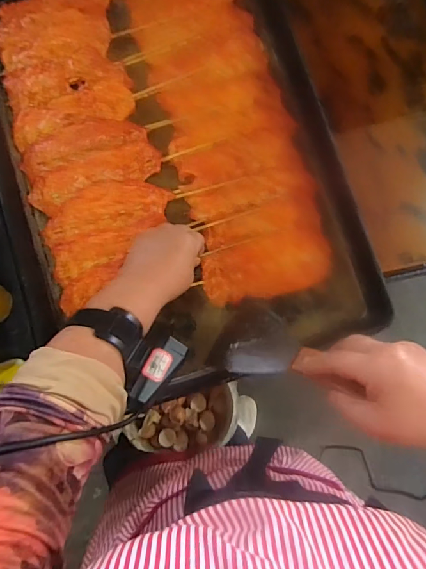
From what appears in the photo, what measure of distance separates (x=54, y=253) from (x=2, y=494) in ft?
1.08

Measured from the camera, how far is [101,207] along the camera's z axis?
1.756 ft

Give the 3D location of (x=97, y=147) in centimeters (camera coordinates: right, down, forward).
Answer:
(-15.1, -18.1, 54.5)

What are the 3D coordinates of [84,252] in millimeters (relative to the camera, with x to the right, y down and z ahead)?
(-163, -41, 531)

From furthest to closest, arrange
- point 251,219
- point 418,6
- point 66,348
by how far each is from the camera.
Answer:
point 418,6, point 251,219, point 66,348

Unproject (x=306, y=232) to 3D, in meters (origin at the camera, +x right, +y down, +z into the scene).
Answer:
(0.117, -0.066, 0.500)

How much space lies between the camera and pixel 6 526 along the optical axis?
0.826 ft

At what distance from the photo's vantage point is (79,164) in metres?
0.54

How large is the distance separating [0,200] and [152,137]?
20.2 centimetres

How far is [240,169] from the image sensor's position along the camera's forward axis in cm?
51.9

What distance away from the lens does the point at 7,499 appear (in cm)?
26.2

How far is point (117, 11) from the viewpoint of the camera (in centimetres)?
57.1

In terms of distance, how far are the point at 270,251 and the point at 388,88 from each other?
0.35 meters

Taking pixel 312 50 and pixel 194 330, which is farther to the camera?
pixel 312 50

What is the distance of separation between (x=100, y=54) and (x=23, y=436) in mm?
495

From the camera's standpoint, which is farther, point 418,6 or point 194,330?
point 418,6

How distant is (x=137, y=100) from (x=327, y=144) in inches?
10.34

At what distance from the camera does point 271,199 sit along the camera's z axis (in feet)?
1.68

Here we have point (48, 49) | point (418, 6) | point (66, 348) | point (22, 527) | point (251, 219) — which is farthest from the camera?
point (418, 6)

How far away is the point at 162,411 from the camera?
3.355 feet

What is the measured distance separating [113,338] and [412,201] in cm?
47.8

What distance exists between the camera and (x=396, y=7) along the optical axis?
642 millimetres

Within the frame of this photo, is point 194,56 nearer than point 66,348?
No
